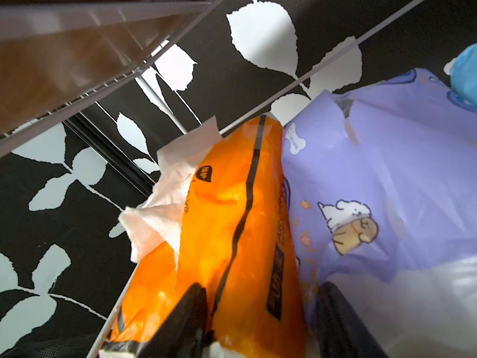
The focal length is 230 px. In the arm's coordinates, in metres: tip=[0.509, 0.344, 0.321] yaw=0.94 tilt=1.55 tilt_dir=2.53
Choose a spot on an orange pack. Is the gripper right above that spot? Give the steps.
Orange pack: at (231, 294)
Going straight down, the gripper lands at: (260, 291)
Gap right in the picture ≈ 0.004 m
Gap up in the picture ≈ -0.013 m
Picture right, in the arm's axes = (cos(yaw), sin(yaw)) = (cos(0.94), sin(0.94)) = (0.590, 0.808)
Picture up, in the arm's axes = (-sin(yaw), cos(yaw)) = (-0.808, 0.590)
Move = gap right · picture right + gap up · picture up = 0.004 · (0.590, 0.808) + (-0.013) · (-0.808, 0.590) = (0.013, -0.004) m
Goal = tip + move = (0.509, 0.344) + (0.013, -0.004) = (0.522, 0.340) m
Distance to move = √(0.013² + (-0.004)²) = 0.014 m
Lined up (within 0.02 m)? 0.014 < 0.02, so yes
